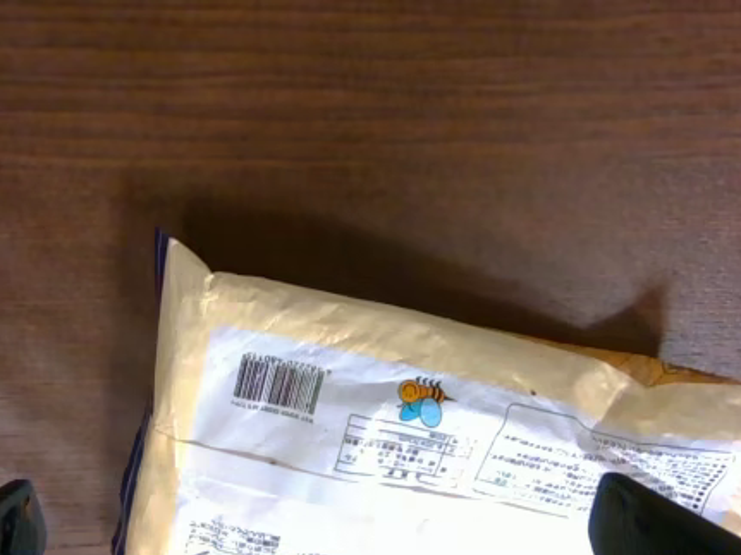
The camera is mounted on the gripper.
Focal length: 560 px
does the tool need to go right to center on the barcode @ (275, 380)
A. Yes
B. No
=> B
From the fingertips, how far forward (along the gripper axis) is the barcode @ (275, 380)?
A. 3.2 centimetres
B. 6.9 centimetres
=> B
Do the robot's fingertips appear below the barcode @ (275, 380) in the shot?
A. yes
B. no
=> A
